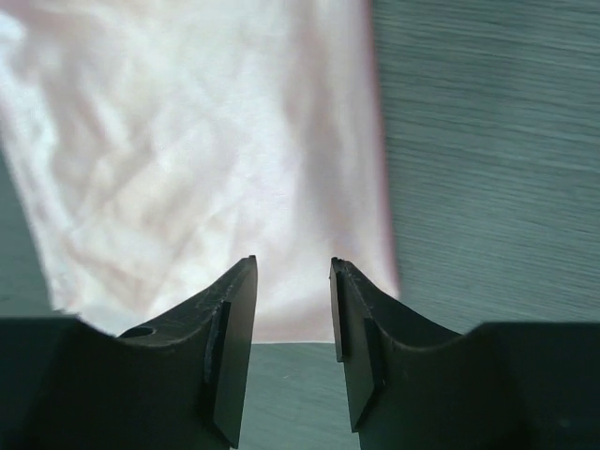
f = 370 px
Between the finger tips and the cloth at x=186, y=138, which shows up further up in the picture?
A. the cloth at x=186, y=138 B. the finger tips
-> A
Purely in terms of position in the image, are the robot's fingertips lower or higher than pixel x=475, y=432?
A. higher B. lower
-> A
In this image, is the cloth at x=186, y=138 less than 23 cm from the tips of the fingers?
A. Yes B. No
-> A
